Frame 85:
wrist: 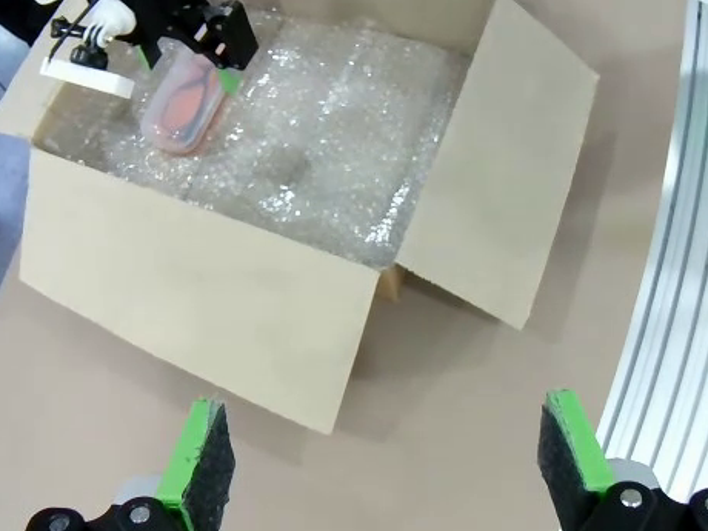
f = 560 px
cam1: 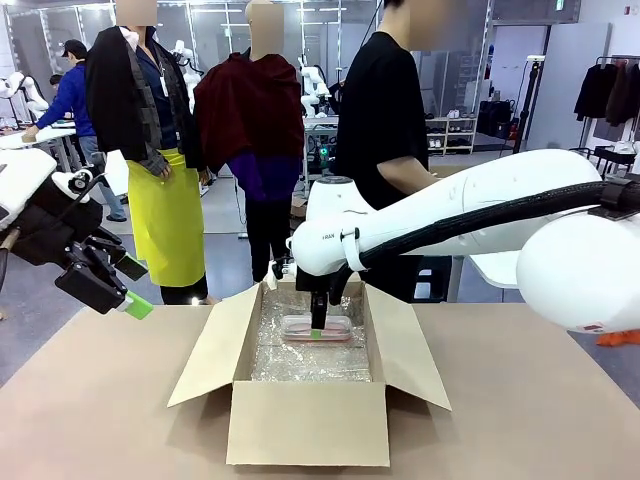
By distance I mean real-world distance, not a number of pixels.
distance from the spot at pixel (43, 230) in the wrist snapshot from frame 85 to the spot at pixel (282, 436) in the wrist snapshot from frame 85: 279 mm
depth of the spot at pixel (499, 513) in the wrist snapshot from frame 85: 401 mm
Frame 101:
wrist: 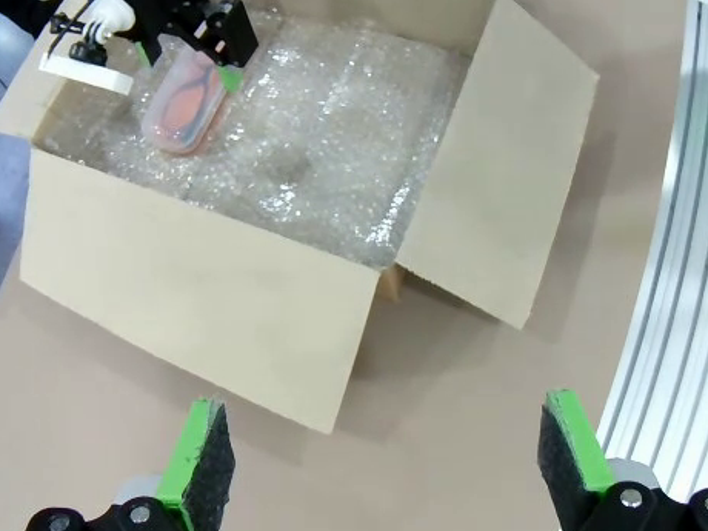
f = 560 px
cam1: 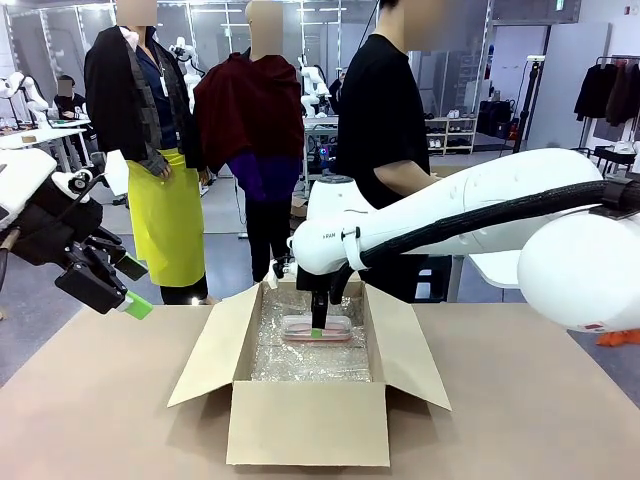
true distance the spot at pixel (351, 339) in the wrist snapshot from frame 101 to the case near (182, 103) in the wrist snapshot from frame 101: 292 mm
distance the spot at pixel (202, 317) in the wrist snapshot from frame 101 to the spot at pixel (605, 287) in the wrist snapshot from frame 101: 326 mm
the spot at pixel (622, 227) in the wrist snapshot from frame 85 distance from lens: 444 mm
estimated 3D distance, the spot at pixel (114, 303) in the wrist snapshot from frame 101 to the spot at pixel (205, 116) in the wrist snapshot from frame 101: 193 mm
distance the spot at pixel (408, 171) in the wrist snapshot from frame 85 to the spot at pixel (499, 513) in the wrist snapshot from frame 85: 293 mm
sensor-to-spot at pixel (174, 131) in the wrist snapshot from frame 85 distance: 499 mm
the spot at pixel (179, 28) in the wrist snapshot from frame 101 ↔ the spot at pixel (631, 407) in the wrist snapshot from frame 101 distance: 573 mm
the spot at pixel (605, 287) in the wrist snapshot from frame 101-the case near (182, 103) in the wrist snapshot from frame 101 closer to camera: the spot at pixel (605, 287) in the wrist snapshot from frame 101
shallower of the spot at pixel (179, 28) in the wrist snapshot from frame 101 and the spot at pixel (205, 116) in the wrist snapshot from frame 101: the spot at pixel (179, 28) in the wrist snapshot from frame 101
